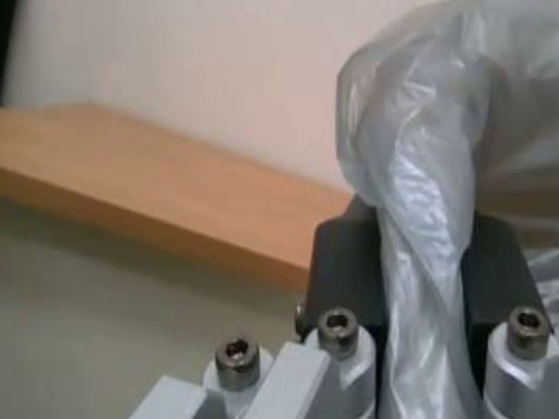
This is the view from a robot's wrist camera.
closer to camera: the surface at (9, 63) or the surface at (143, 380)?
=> surface at (143, 380)
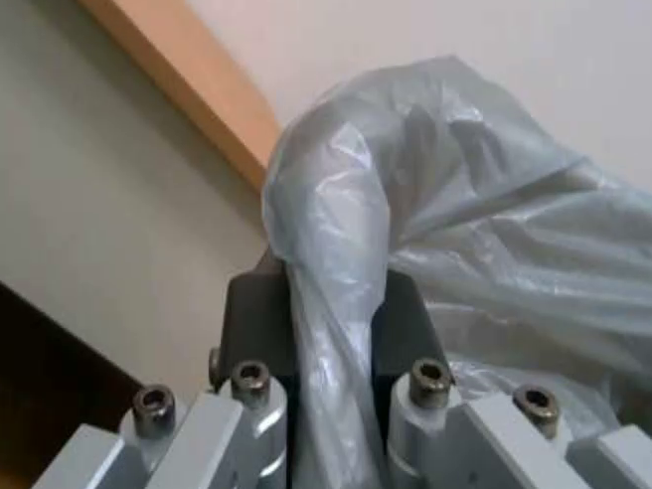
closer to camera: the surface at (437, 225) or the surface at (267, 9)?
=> surface at (437, 225)
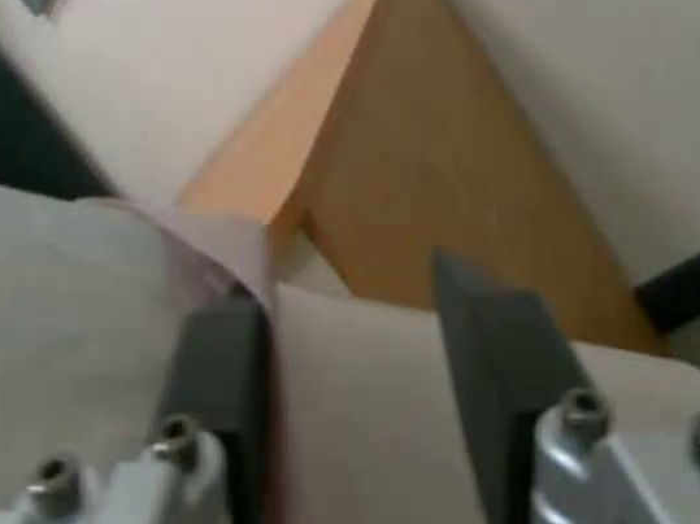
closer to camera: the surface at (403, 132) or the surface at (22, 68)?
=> surface at (403, 132)
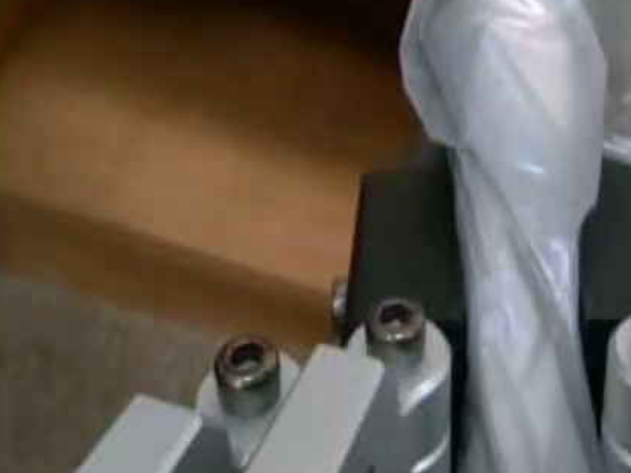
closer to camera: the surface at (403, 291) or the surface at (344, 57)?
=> surface at (403, 291)
